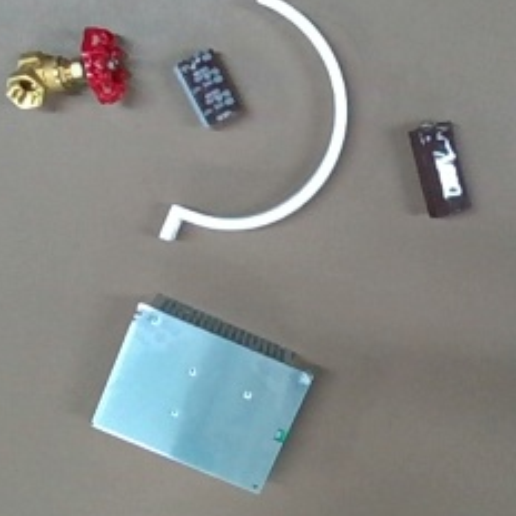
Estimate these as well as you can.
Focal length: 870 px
If the image is read out row by row starting from the top, is the dark capacitor at <443, 167> reached before the red handwheel at <105, 67>?
Answer:
No.
Suppose a straight sweep across the picture passes the small dark component at <214, 87> and then the dark capacitor at <443, 167>. Does it end on the right or left side?
Answer:
Right.
One person says the small dark component at <214, 87> is left of the red handwheel at <105, 67> in the camera view; another says right. Which word did the mistaken person use: right or left?
Answer:
Left.
If the white curved bracket at <341, 110> were shoved straight away from the red handwheel at <105, 67>, which way would it slide in the camera's view, left or right?
Answer:
Right.
Which side of the photo is the white curved bracket at <341, 110> on, left or right?
Answer:
Right.
